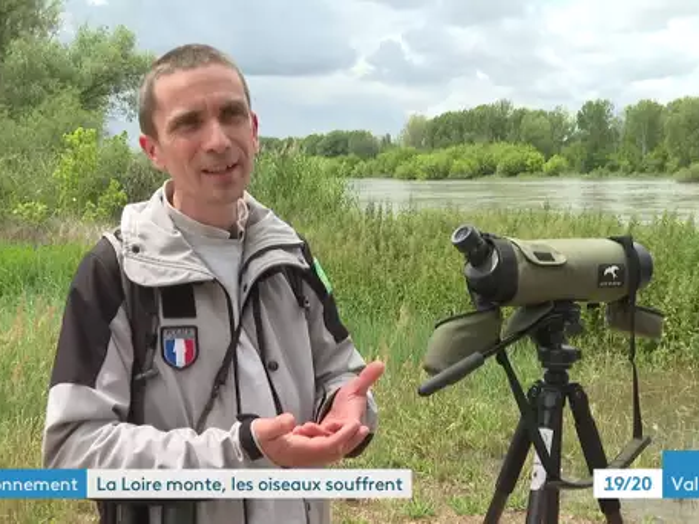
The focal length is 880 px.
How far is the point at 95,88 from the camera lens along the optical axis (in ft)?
87.7

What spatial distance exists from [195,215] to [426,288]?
5.45 meters

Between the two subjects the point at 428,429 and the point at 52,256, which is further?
the point at 52,256

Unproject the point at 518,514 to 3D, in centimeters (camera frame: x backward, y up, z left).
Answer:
(-317, -91, -61)

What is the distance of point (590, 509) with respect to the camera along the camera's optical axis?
10.7ft

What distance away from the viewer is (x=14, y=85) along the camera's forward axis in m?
23.6

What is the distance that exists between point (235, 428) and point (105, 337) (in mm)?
219

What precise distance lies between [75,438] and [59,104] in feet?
68.7

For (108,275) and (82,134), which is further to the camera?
(82,134)

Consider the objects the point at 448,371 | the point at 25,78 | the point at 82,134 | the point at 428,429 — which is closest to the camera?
the point at 448,371

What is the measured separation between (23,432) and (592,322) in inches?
169

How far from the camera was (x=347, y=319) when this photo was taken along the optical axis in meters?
5.91

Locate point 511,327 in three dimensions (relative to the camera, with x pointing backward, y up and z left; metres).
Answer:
(-1.78, -0.13, -0.33)

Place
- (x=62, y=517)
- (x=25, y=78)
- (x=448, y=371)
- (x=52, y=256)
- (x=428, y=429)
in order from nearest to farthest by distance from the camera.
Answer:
(x=448, y=371)
(x=62, y=517)
(x=428, y=429)
(x=52, y=256)
(x=25, y=78)

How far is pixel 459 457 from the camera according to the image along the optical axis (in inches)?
149

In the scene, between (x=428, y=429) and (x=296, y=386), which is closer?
(x=296, y=386)

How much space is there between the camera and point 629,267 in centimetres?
178

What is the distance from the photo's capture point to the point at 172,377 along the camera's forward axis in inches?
50.1

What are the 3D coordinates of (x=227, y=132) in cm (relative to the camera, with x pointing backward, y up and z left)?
(-131, 19, 18)

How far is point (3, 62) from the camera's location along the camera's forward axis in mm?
25451

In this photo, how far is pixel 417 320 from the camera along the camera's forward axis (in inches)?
236

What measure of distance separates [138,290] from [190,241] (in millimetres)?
128

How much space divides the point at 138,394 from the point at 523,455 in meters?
1.01
